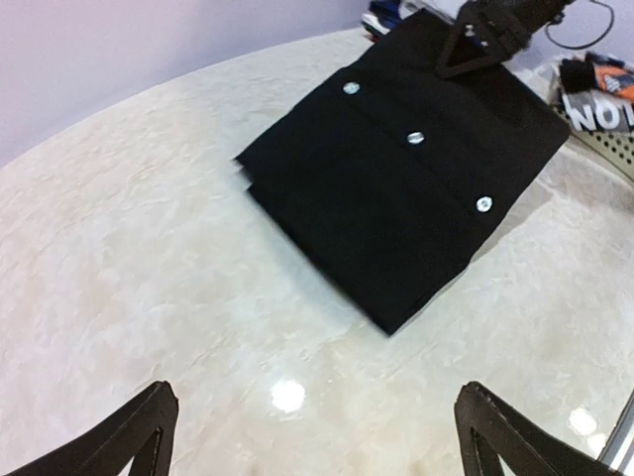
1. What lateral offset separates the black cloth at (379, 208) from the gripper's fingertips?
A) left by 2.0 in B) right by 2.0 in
B)
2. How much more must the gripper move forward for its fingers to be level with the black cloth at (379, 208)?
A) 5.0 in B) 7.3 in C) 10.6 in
B)
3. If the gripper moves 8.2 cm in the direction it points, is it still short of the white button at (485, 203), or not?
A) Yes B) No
A)
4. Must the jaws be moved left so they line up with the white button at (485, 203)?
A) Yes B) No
B)
